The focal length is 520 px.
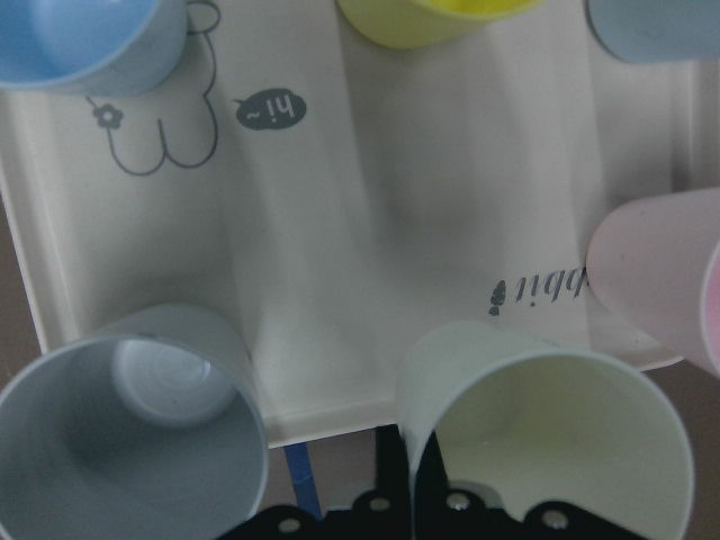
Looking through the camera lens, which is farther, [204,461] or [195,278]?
[195,278]

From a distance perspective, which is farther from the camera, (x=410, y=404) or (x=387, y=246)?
(x=387, y=246)

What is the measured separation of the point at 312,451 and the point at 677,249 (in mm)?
172

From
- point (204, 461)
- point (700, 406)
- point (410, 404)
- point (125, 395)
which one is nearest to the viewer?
point (410, 404)

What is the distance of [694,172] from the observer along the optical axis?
0.806 ft

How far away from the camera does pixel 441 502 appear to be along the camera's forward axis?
113mm

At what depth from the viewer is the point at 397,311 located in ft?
0.78

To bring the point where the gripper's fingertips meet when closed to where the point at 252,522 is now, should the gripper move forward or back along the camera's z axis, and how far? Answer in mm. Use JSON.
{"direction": "back", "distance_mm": 54}

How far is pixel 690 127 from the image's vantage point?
24.2 centimetres

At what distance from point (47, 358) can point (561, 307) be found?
8.26 inches

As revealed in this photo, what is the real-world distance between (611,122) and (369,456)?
0.625 ft

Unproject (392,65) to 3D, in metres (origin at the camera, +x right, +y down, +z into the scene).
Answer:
(0.012, -0.086, 0.218)

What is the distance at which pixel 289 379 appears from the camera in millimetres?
233

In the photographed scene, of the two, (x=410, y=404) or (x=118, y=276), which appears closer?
(x=410, y=404)

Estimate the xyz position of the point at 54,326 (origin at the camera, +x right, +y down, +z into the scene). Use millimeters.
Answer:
(-124, 22, 209)

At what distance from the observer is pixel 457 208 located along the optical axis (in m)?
0.23

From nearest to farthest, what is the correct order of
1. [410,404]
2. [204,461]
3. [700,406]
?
[410,404]
[204,461]
[700,406]

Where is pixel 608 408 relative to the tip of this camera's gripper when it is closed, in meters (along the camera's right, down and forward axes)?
(0.066, -0.014, 0.007)

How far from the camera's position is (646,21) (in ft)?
0.63

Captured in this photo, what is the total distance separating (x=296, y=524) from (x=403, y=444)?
47mm

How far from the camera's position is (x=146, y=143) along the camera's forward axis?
8.13 inches

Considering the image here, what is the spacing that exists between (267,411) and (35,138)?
5.68 inches

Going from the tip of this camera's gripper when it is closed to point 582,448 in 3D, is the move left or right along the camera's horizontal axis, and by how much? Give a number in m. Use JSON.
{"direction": "right", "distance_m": 0.063}

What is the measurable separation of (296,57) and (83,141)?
3.52 inches

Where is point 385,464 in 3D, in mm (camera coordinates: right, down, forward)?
(6, 49, 134)

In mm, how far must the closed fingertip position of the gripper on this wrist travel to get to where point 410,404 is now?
18

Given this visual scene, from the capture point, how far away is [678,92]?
23.7 centimetres
